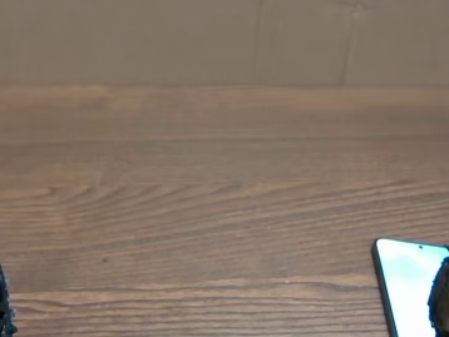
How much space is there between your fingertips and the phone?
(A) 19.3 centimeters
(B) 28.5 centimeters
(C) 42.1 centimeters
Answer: (B)
